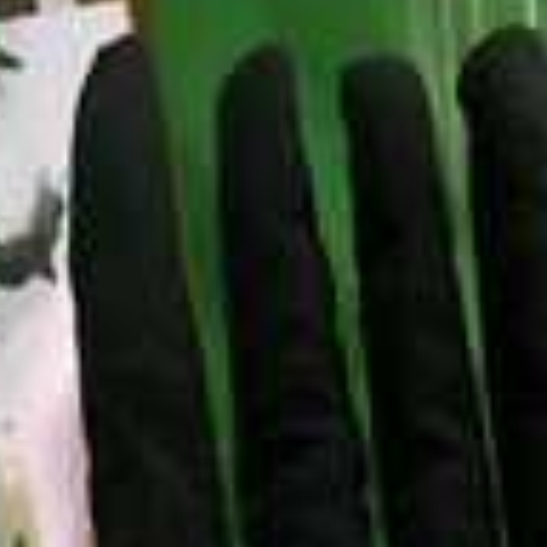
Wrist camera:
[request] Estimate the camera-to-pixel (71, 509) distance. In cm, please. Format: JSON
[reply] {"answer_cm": 31.7}
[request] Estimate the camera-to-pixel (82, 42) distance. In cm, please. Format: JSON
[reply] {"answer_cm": 39.5}
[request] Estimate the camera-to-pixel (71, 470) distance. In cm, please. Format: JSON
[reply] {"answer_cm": 32.1}
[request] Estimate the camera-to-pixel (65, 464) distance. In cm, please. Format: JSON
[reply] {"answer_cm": 31.6}
